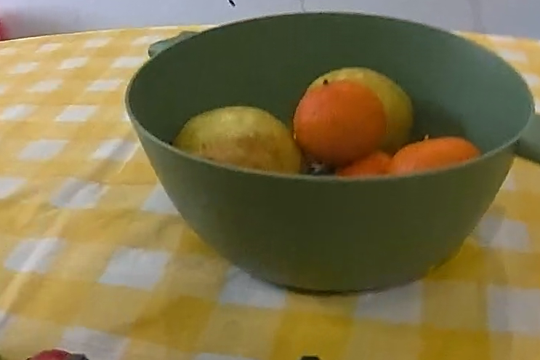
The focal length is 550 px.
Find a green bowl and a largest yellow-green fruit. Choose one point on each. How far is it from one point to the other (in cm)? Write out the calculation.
Green bowl: pixel (296, 231), depth ≈ 19.7 cm
Largest yellow-green fruit: pixel (240, 136), depth ≈ 24.8 cm
Gap across the image ≈ 4.7 cm
Depth gap = 24.8 - 19.7 = 5.1 cm
Total distance = sqrt(gap across the image^2 + depth gap^2) = sqrt(4.7^2 + 5.1^2) = 6.9 cm
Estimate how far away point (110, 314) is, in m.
0.25
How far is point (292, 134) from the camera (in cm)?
26.4
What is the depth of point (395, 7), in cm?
148.7
